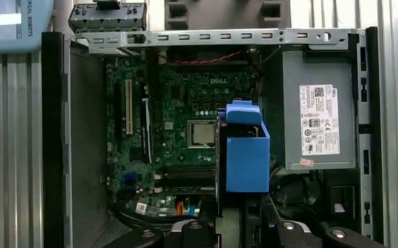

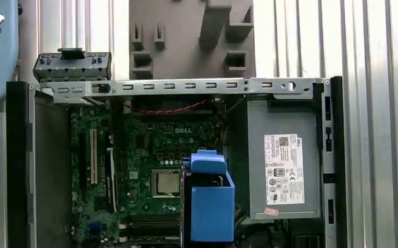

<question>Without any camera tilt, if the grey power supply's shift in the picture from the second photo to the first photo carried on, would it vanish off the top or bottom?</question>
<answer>top</answer>
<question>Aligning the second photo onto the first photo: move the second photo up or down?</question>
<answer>up</answer>
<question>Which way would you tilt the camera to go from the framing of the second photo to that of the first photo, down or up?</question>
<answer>down</answer>
